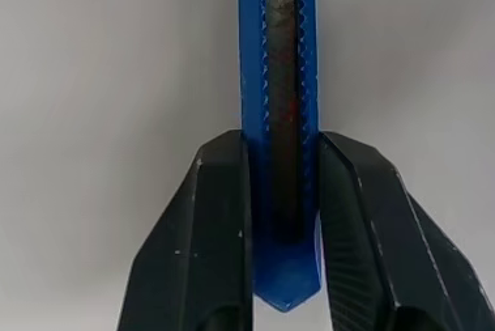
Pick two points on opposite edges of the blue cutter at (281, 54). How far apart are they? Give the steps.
Physical size: about 1.4 cm
Edge pixels: (239, 55), (316, 54)
Apparent size = sqrt((316 - 239)^2 + (55 - 54)^2) = 77 px
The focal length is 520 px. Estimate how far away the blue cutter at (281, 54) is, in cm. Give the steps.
Distance = focal length * physical size / apparent size = 520 * 1.4 / 77 = 9.5 cm
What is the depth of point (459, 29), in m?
0.114
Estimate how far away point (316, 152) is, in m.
0.093
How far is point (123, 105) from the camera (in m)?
0.102
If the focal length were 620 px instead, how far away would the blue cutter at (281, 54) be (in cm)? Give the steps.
Distance = focal length * physical size / apparent size = 620 * 1.4 / 77 = 11.3 cm
